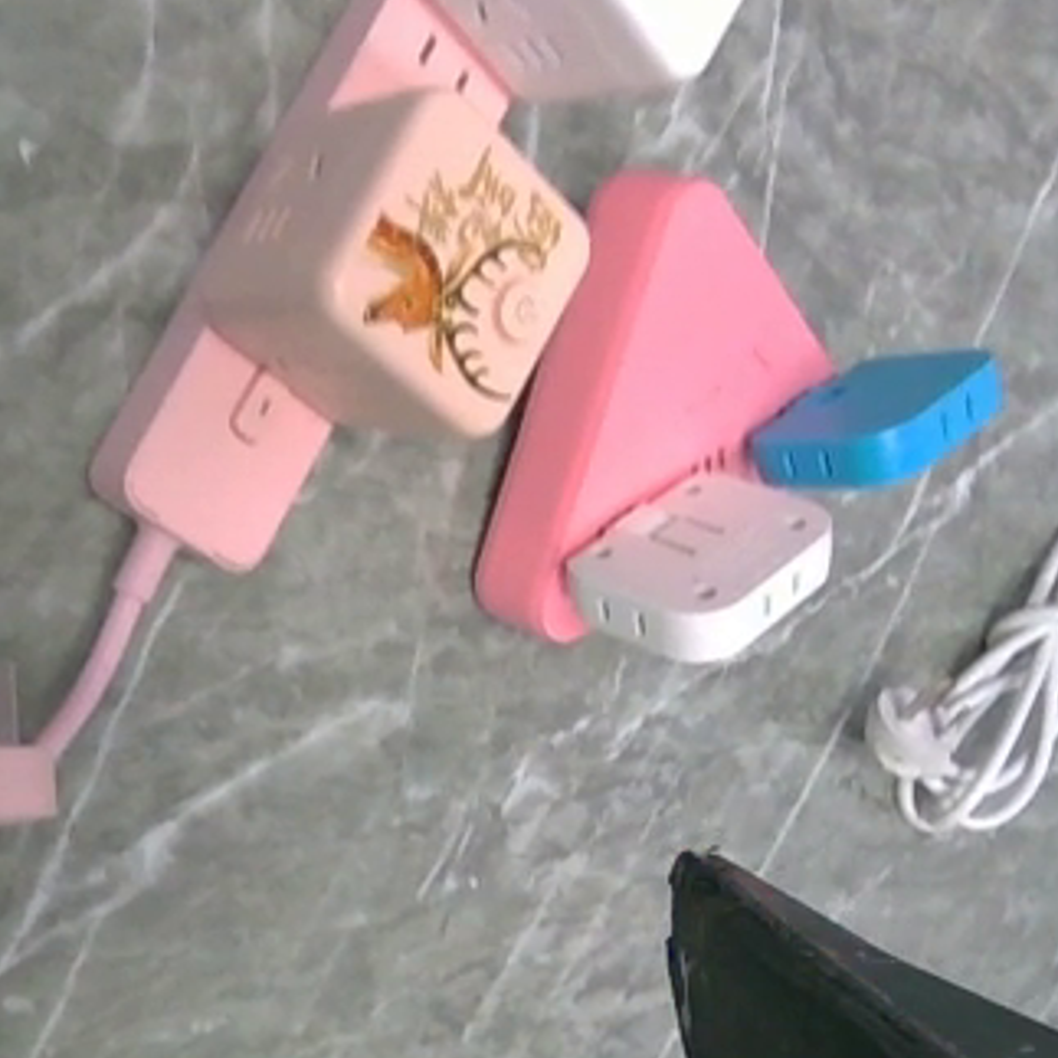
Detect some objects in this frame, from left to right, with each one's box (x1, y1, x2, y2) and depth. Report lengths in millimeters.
1. pink power strip: [475, 170, 835, 642]; 367 mm
2. white plug adapter: [567, 475, 832, 665]; 345 mm
3. blue plug adapter: [750, 350, 1002, 488]; 365 mm

